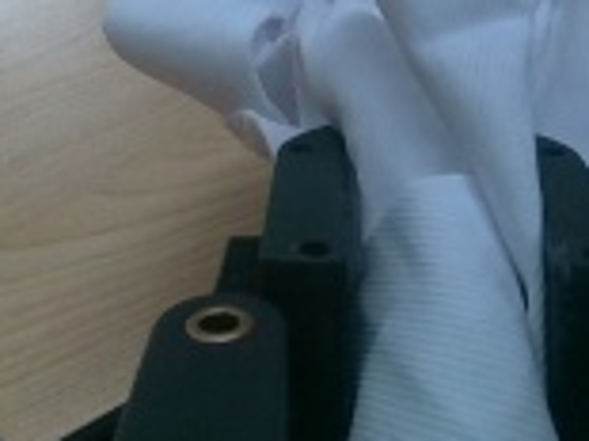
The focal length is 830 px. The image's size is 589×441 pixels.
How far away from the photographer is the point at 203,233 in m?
0.211

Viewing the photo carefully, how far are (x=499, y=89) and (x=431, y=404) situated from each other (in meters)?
0.032

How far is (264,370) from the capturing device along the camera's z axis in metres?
0.066

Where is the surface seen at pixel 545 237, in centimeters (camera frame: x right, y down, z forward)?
(2.5, 0.2, 8.0)

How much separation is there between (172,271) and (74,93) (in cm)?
7.0

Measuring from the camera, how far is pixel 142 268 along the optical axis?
0.206m

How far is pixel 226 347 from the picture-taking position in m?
0.069

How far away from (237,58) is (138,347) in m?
0.084

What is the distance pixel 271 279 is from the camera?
7.7cm

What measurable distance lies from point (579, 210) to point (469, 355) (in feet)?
0.070

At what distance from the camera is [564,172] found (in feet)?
0.293

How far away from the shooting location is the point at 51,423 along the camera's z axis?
0.183 metres

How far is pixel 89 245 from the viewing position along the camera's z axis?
21.0 centimetres

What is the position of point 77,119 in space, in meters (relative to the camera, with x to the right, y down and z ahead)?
(-0.061, -0.029, 0.234)

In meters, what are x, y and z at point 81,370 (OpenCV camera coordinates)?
(-0.047, 0.033, 0.191)

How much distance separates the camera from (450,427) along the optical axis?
6.9 centimetres
